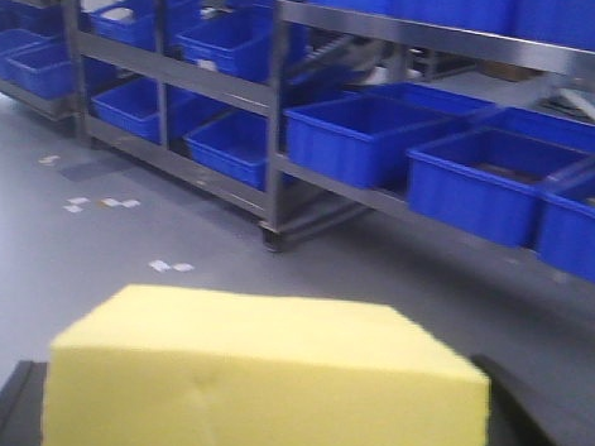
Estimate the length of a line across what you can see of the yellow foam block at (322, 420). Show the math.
Physical span: about 5.9 cm
Edge pixels: (42, 420), (486, 420)
Span in pixels = 486 - 42 = 444 px
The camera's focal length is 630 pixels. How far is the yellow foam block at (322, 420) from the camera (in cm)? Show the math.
Depth = focal length * physical span / span in pixels = 630 * 5.9 / 444 = 8.4 cm
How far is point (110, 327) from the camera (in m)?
0.09
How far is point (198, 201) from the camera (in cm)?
257.9
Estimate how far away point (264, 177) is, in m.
2.28
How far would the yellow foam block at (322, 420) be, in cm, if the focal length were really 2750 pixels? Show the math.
Depth = focal length * physical span / span in pixels = 2750 * 5.9 / 444 = 36.5 cm
